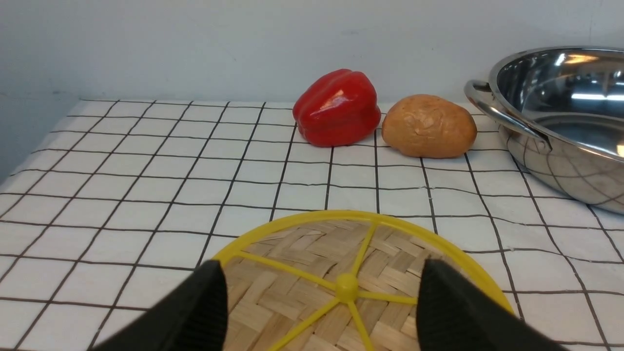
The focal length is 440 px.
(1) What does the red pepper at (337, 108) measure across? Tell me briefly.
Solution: I'd estimate 90 mm.
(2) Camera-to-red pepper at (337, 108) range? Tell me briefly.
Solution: 453 mm, roughly.
